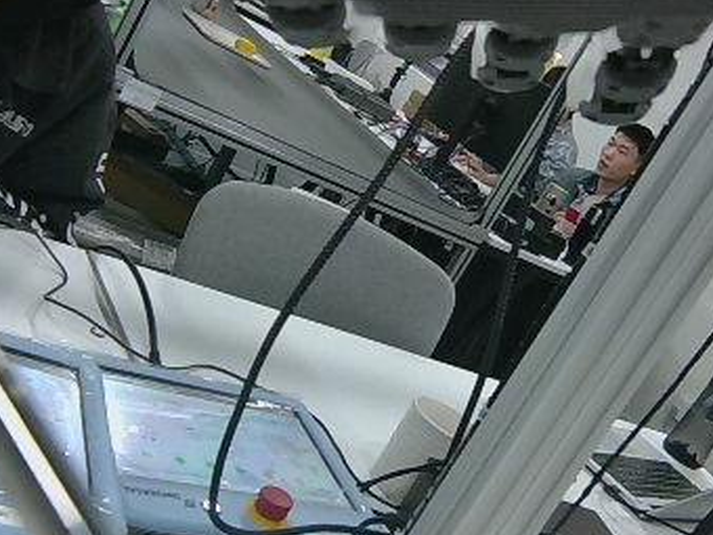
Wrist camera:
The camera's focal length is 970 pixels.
**Question:** how much further is pixel (30, 254) than pixel (594, 387) from the cam
I need it in inches. Tell me briefly.
**Answer:** My estimate is 22.1in.

**Question:** Order pixel (298, 17) and pixel (523, 435) by distance to the camera: which is closest? Tell me briefly.
**Answer:** Pixel (298, 17).

**Question:** Find the depth of pixel (114, 355). I need it in inches. Tell me briefly.
**Answer:** 38.1in or so.

**Question:** Between pixel (298, 17) and pixel (87, 422), how far is it (inches)? Tell me briefly.
**Answer:** Roughly 21.6in in a straight line.

**Question:** What distance separates pixel (365, 269) from the camera (inches)? Tell me briefly.
**Answer:** It's 56.6in away.

**Question:** Could you estimate how far pixel (87, 422) is from the camera (inches)? Tell me briefly.
**Answer:** 25.5in.

**Question:** What's the distance between pixel (523, 435) and pixel (30, 254) (inches)? Tell me briefly.
**Answer:** Estimated: 28.1in.

